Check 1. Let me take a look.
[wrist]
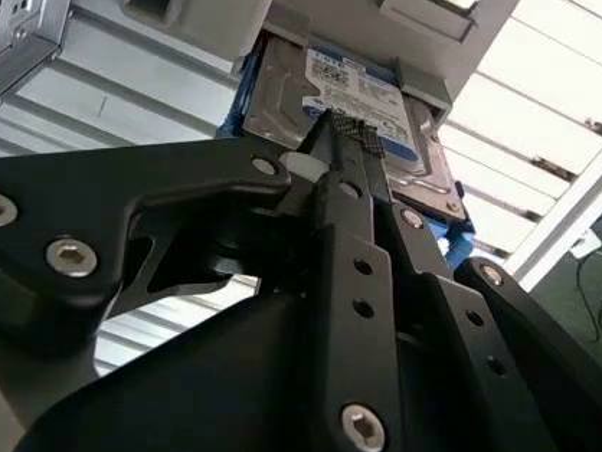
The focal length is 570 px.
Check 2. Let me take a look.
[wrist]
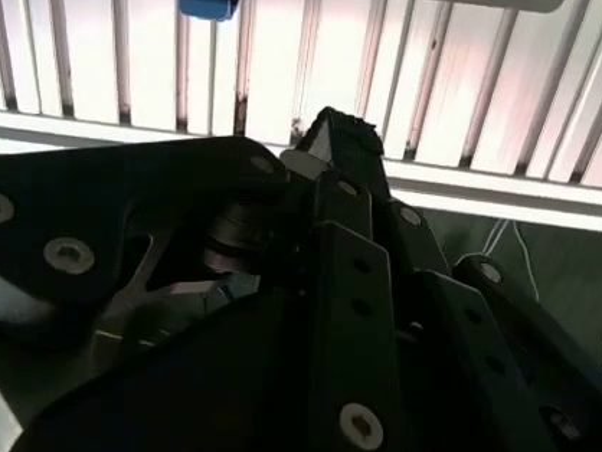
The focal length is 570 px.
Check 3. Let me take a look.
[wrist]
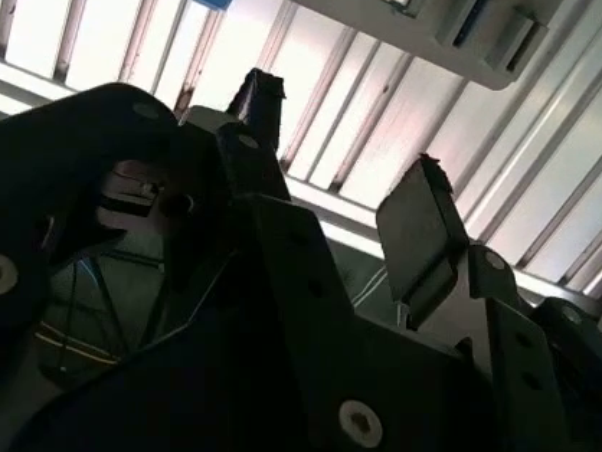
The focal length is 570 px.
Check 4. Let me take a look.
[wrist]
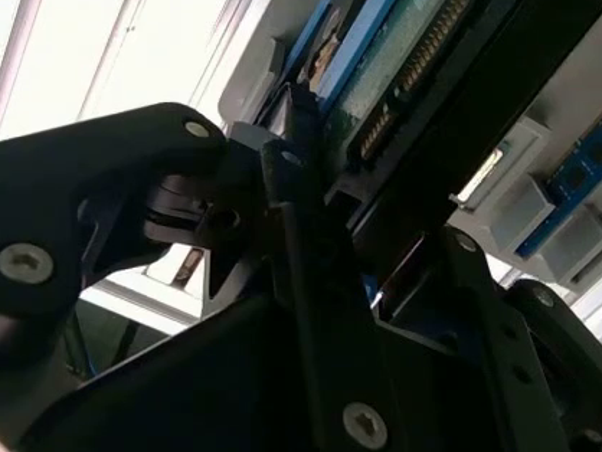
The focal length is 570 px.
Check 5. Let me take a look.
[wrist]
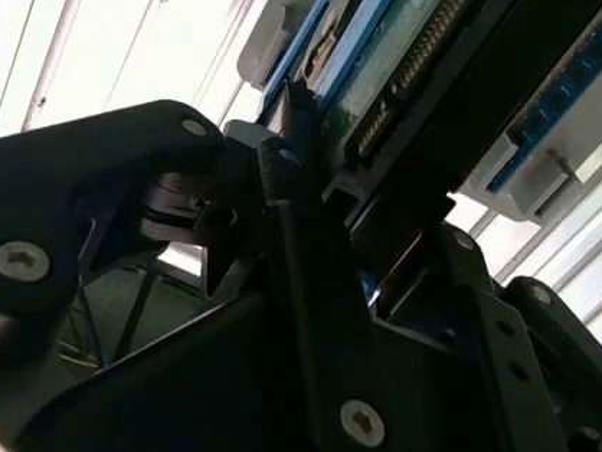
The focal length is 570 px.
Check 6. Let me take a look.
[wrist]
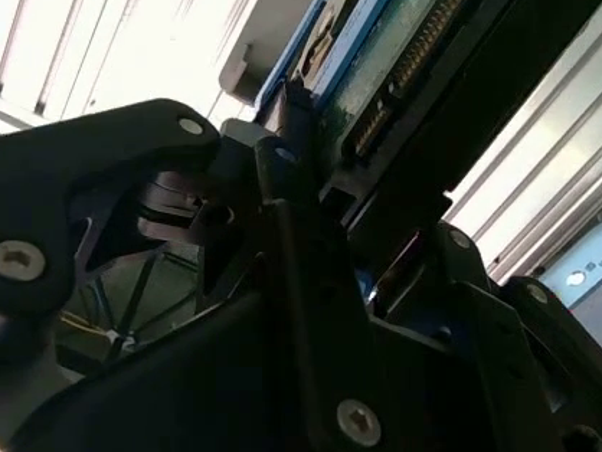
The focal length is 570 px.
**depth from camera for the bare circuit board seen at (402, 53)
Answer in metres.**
0.115

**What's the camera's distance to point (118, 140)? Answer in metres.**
0.096

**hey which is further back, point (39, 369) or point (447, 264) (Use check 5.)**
point (447, 264)

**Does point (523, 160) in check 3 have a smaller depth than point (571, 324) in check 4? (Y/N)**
N.

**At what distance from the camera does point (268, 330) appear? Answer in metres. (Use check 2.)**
0.083

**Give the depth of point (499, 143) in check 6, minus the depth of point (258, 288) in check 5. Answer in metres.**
0.440

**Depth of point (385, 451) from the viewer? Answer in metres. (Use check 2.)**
0.065

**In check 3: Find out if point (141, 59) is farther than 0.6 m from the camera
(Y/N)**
N.

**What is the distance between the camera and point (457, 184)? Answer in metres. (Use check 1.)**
0.266

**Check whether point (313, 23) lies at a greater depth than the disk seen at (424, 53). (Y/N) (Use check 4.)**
Y.

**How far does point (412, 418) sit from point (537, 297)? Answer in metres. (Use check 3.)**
0.418

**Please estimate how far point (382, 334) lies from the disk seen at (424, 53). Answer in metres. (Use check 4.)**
0.052

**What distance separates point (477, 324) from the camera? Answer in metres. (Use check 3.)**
0.098

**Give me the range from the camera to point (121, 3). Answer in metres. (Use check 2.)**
0.349

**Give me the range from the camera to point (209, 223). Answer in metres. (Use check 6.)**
0.113

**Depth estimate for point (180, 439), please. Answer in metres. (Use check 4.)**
0.063

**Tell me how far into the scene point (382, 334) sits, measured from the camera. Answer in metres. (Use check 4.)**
0.091

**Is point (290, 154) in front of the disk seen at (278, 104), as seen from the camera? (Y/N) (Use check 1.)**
Y.

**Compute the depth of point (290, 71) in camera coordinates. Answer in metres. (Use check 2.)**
0.366

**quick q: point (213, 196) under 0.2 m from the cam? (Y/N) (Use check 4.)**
Y.

